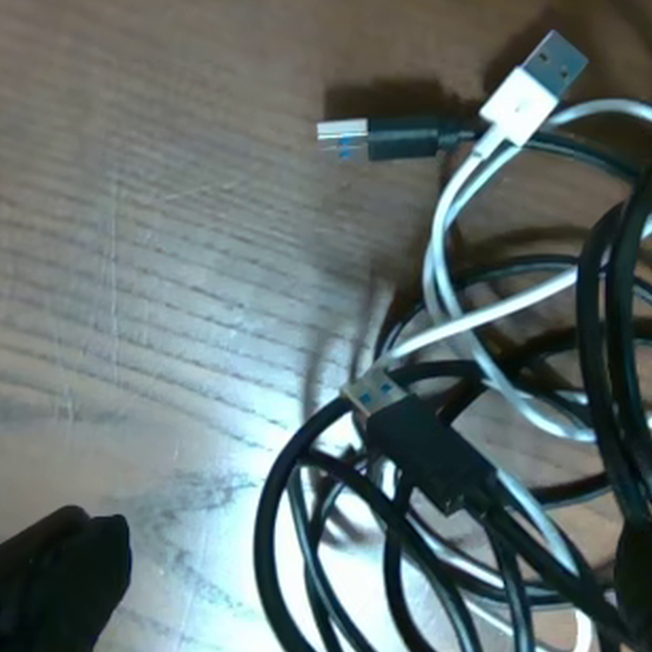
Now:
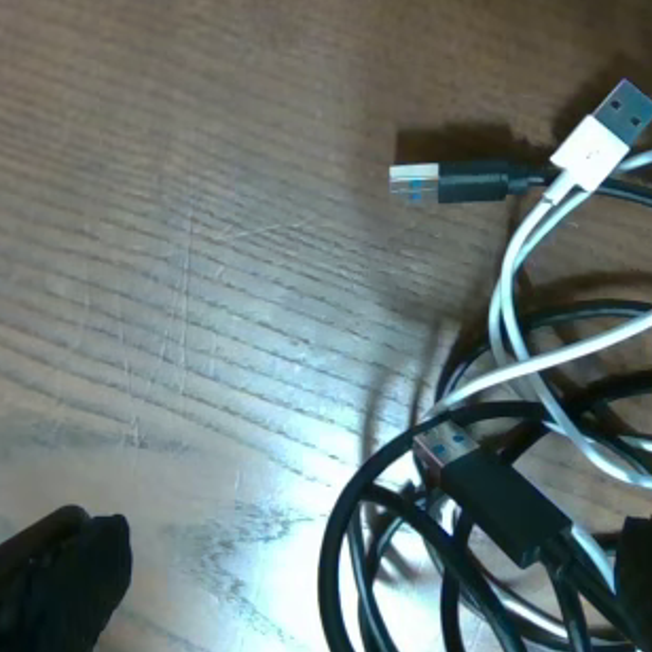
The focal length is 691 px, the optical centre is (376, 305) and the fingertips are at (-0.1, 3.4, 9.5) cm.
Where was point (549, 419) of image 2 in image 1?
[484, 375]
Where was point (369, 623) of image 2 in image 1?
[315, 586]
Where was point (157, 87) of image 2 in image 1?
[74, 44]
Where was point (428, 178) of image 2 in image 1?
[357, 135]
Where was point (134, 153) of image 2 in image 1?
[53, 114]
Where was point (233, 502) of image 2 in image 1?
[174, 471]
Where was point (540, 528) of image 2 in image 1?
[465, 476]
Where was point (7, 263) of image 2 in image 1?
out of view
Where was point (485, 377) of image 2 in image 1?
[421, 336]
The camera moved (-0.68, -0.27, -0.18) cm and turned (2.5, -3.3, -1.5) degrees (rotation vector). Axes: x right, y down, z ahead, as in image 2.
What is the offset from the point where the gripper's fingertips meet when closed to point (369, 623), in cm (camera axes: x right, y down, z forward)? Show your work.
In image 1: (315, 586)
Lens distortion: small
Without the rotation = (315, 586) rotated by (-2.5, 3.3, 1.5) degrees = (346, 619)
Shift in x = 346 - 369 = -23 px
Pixels from centre = 346 - 376 = -30 px
Depth = (focal length * move right - pixels from centre * move ahead) / shift = (691 * (-0.68) - (-30) * (-0.18)) / (-23) = (-469.88 - 5.4) / (-23) = -475.28 / (-23) = 20.7 cm
Right of the camera = (x - centre x) * depth / focal length = (369 - 376) * 20.7 / 691 = -0.2 cm
Down from the camera = (y - centre y) * depth / focal length = (623 - 305) * 20.7 / 691 = 9.5 cm
Offset = (right, down, depth) - fingertips = (-0.2, 9.5, 20.7) - (-0.1, 3.4, 9.5) = (-0.1, 6.1, 11.2) cm
Between the fingers? no
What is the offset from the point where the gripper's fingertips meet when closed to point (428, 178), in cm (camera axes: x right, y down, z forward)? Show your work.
In image 1: (357, 135)
Lens distortion: small
Without the rotation = (357, 135) rotated by (-2.5, 3.3, 1.5) degrees = (401, 167)
Shift in x = 401 - 428 = -27 px
Pixels from centre = 401 - 376 = 25 px
Depth = (focal length * move right - pixels from centre * move ahead) / shift = (691 * (-0.68) - 25 * (-0.18)) / (-27) = (-469.88 - (-4.5)) / (-27) = -465.38 / (-27) = 17.2 cm
Right of the camera = (x - centre x) * depth / focal length = (428 - 376) * 17.2 / 691 = 1.3 cm
Down from the camera = (y - centre y) * depth / focal length = (178 - 305) * 17.2 / 691 = -3.2 cm
Offset = (right, down, depth) - fingertips = (1.3, -3.2, 17.2) - (-0.1, 3.4, 9.5) = (1.4, -6.6, 7.7) cm
Between the fingers? no
